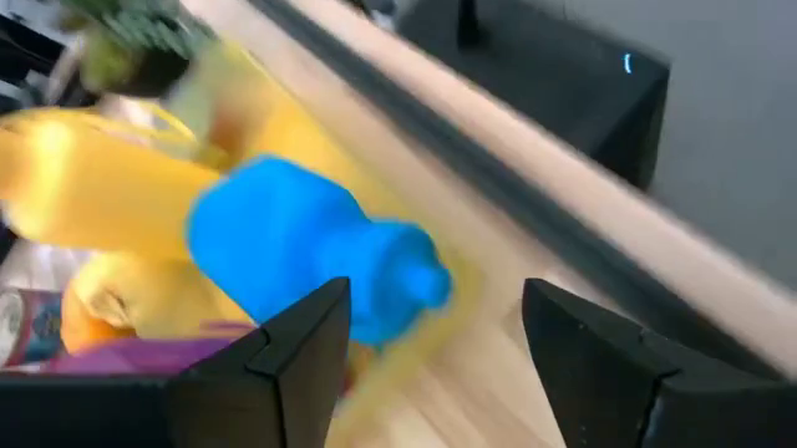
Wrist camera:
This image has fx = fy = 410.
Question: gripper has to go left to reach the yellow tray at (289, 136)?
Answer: Yep

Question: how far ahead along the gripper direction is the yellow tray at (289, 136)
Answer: Approx. 240 millimetres

